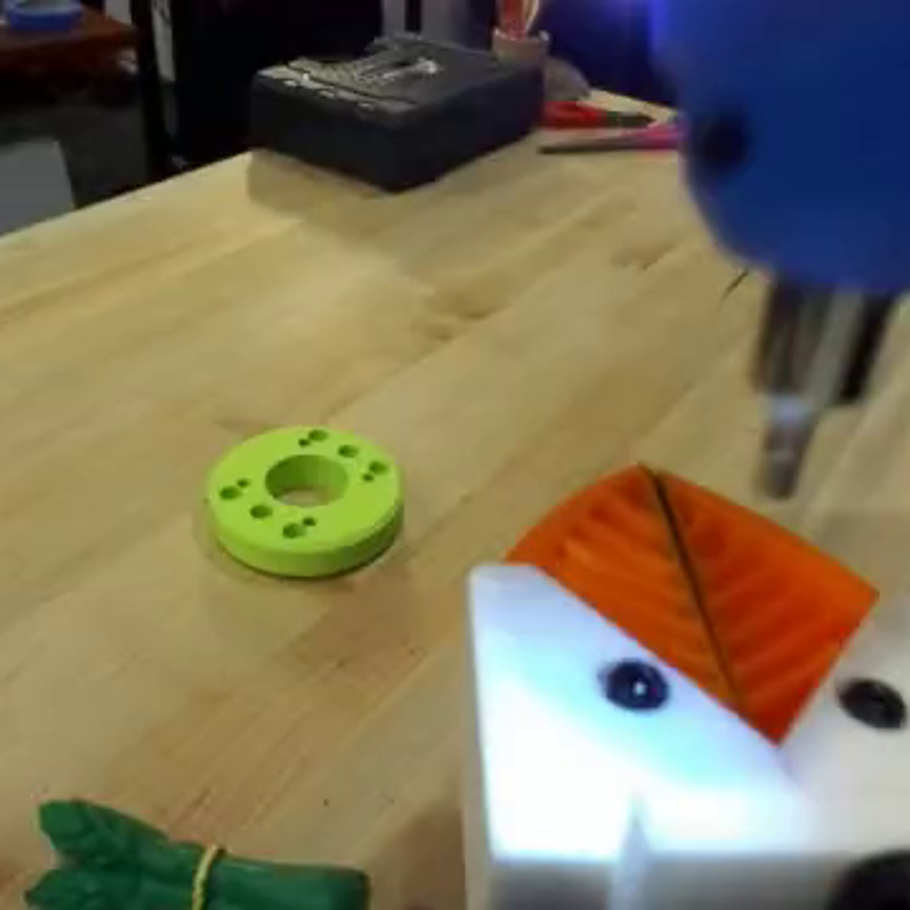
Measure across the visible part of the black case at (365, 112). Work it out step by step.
True span ≈ 26.9 cm
Endpoints: (251, 112), (539, 112)
Span in the image = 539 − 251 = 288 px
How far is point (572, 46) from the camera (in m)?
1.041
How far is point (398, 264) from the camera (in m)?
0.643
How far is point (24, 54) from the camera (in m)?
1.385
